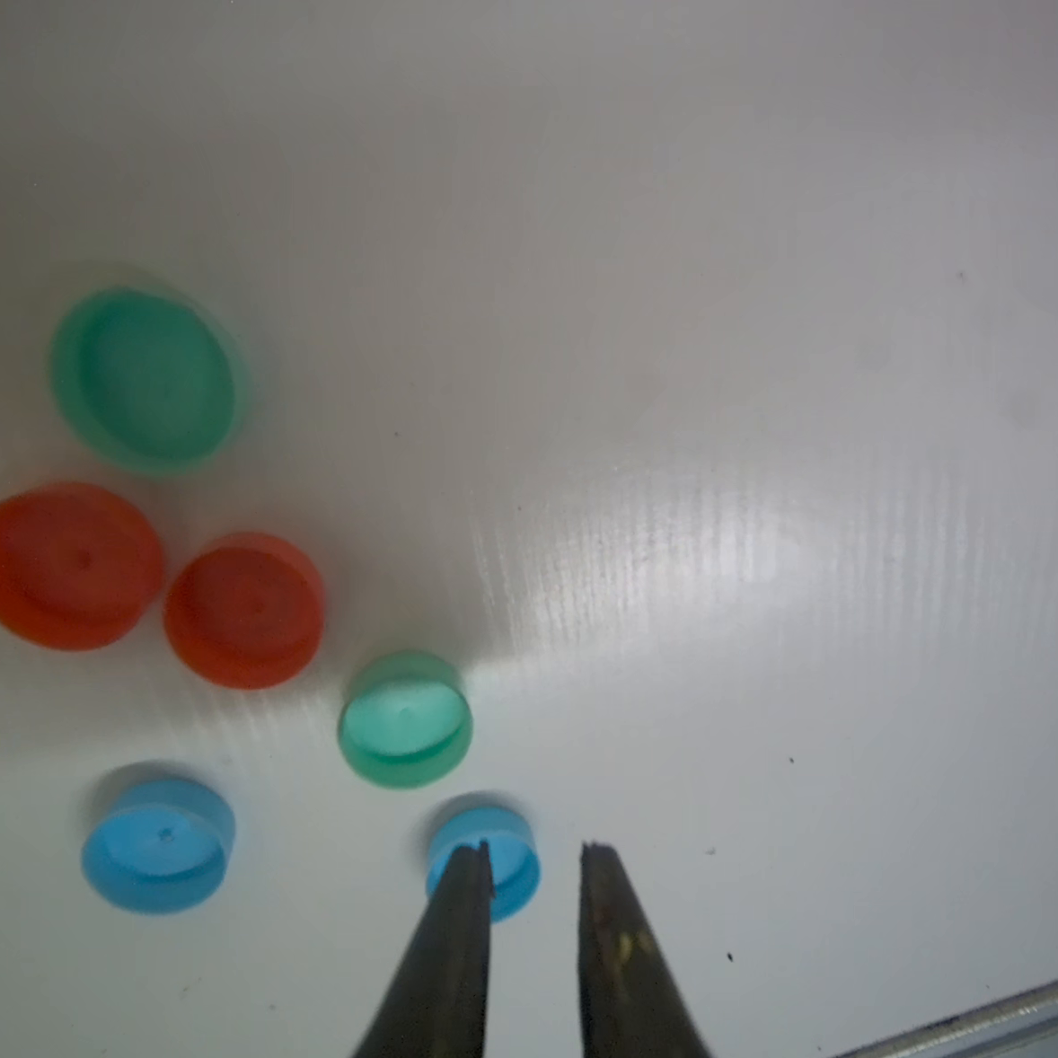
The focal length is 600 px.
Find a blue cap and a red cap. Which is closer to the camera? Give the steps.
Blue cap: pixel (157, 850), depth ≈ 12.4 cm
Red cap: pixel (67, 567), depth ≈ 10.2 cm
Comparison: 10.2 < 12.4
Closer to the camera: red cap
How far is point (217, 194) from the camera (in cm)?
9.2
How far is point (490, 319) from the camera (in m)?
0.104
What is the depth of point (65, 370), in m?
0.094
